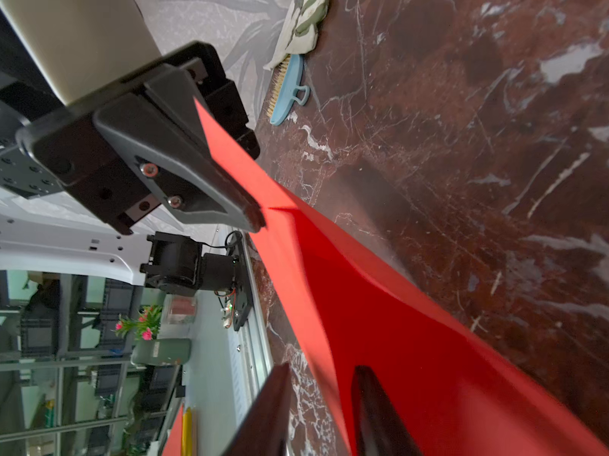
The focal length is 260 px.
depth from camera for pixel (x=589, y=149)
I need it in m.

0.101m

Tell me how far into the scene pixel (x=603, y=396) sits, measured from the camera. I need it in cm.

8.7cm

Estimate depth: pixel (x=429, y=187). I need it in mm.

167mm

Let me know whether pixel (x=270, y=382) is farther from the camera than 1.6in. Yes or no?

Yes

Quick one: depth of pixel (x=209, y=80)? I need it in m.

0.156m

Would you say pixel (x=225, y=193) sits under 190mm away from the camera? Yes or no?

Yes

